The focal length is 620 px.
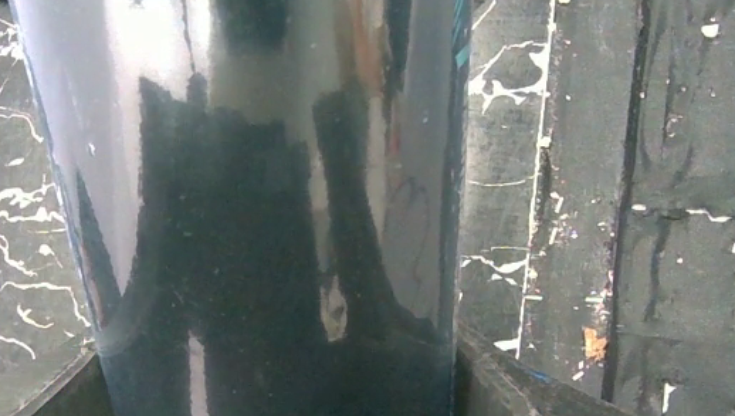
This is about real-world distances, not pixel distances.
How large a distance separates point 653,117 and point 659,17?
0.044m

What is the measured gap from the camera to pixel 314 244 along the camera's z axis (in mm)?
76

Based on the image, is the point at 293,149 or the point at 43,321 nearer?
the point at 293,149

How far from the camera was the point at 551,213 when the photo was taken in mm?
277

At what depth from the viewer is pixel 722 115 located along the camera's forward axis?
0.267 metres

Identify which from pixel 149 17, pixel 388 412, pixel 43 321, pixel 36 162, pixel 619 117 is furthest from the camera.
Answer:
pixel 36 162

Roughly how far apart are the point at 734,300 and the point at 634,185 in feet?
0.190

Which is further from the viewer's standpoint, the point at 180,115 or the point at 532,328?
the point at 532,328

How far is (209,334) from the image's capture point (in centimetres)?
7.8

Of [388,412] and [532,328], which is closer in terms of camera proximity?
[388,412]

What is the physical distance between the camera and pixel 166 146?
0.069m

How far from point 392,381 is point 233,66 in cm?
5.0

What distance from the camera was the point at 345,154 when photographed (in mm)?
73

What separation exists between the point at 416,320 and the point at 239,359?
26mm

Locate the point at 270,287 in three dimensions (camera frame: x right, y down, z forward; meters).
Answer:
(-0.012, 0.010, 0.076)

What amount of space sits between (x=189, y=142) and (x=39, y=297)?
0.312m

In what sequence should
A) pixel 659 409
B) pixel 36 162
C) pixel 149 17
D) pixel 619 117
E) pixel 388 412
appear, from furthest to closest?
pixel 36 162 > pixel 619 117 > pixel 659 409 > pixel 388 412 > pixel 149 17

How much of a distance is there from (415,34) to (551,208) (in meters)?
0.218

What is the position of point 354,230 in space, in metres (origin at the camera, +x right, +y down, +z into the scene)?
(-0.002, 0.003, 0.077)

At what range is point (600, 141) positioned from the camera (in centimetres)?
27.8

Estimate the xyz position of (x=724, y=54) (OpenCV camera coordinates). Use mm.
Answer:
(144, -62, 272)

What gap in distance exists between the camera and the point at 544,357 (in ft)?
0.875

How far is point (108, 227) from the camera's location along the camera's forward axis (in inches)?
2.98
